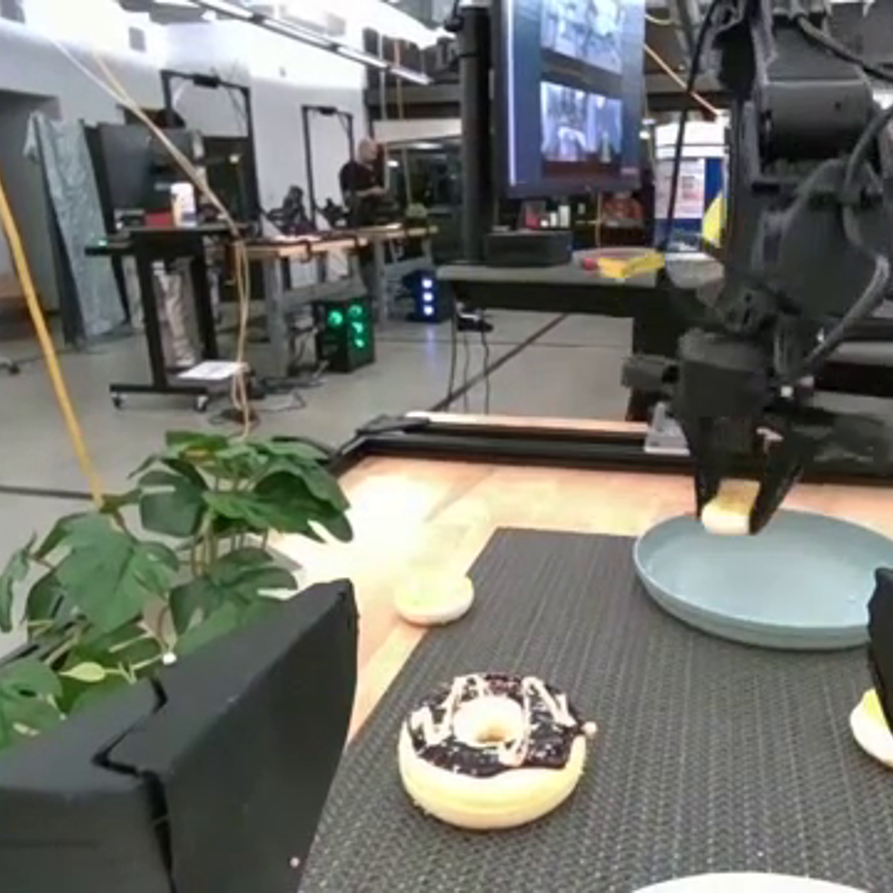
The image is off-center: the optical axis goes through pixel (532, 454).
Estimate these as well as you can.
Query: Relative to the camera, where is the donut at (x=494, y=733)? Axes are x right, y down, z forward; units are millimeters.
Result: (-17, 122, 353)
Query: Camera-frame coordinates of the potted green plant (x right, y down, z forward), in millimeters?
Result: (-170, 52, 360)
